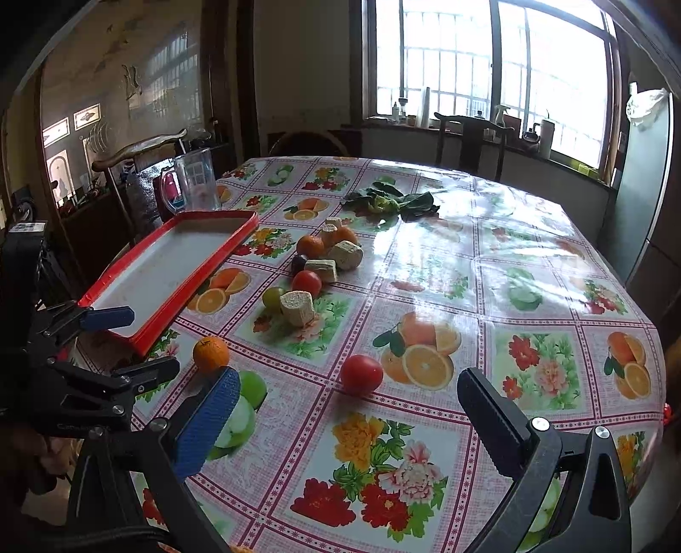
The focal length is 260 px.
### How wide should I open the fingers to get around the red tomato located at <360, 371>? Reply in plain English.
From the image, the width of the red tomato located at <360, 371> is estimated at 33 millimeters.

### Give me the depth of the red tomato located at <360, 371>. Reply in plain English.
The range from the camera to the red tomato located at <360, 371> is 188 millimeters.

### what is distance between the red tomato located at <360, 371> and the red-rimmed white tray located at <157, 277>
Reply in plain English.
The actual distance between the red tomato located at <360, 371> and the red-rimmed white tray located at <157, 277> is close to 339 millimeters.

### Depth reading at the red-rimmed white tray located at <157, 277>? Reply in plain English.
The range from the camera to the red-rimmed white tray located at <157, 277> is 323 millimeters.

